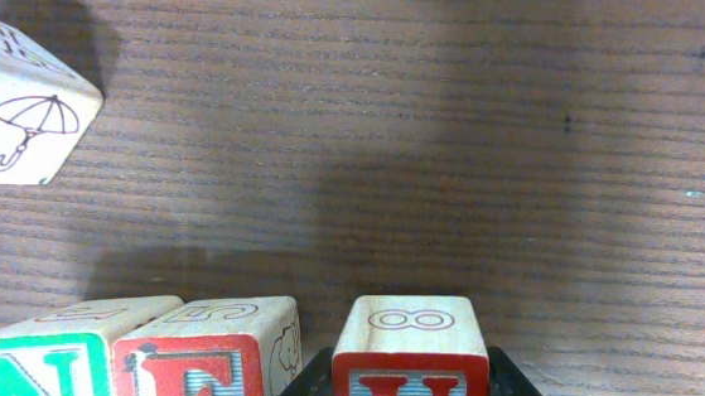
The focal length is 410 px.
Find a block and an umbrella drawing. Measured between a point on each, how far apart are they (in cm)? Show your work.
Block: at (409, 355), depth ≈ 7.4 cm
Umbrella drawing: at (39, 114), depth ≈ 9.3 cm
Gap in the image plane ≈ 9.7 cm
Depth gap = 9.3 - 7.4 = 1.9 cm
Total distance = √(gap in the image plane² + depth gap²) = √(9.7² + 1.9²) = 9.9 cm
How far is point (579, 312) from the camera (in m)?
0.110
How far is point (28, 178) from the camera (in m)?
0.102
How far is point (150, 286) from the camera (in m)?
0.111
